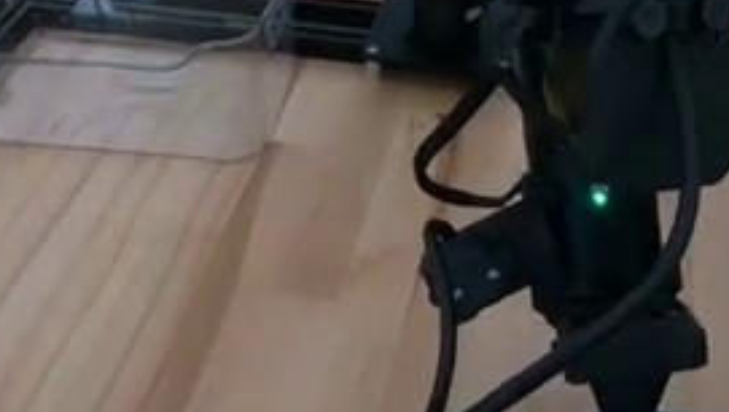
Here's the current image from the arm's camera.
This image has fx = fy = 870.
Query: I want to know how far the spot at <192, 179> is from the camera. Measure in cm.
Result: about 67.3 cm
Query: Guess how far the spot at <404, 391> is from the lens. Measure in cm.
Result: about 51.4 cm
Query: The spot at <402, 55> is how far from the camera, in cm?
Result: about 75.8 cm
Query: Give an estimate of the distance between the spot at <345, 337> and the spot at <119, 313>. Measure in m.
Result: about 0.146 m
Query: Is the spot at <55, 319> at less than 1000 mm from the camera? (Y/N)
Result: Y
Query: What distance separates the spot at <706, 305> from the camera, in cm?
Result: about 55.6 cm
